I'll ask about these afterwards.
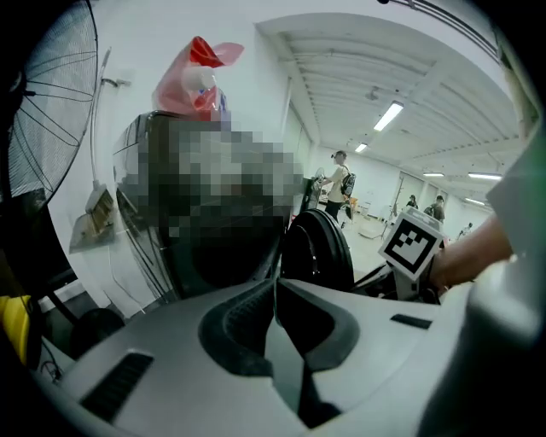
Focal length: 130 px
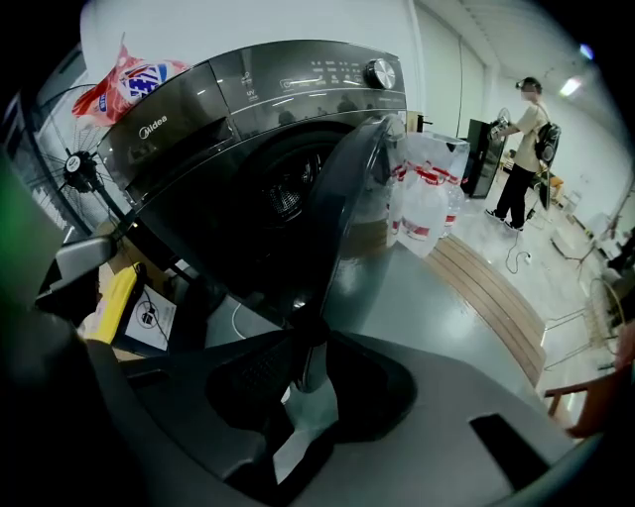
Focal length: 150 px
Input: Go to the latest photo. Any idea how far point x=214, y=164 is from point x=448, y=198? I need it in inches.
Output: 38.7
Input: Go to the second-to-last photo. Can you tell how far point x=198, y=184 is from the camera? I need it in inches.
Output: 5.4
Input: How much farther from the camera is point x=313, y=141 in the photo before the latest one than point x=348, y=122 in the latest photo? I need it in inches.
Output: 177.1
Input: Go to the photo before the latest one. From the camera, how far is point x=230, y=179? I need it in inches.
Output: 7.0
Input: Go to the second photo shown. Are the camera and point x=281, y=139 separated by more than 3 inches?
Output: Yes
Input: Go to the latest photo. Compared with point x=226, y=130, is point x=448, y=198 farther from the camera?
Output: Yes
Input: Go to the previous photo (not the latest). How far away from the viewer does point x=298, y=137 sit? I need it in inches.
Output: 123.7
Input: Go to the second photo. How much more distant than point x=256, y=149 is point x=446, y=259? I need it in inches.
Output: 24.4
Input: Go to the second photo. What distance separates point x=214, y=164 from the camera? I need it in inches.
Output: 6.5
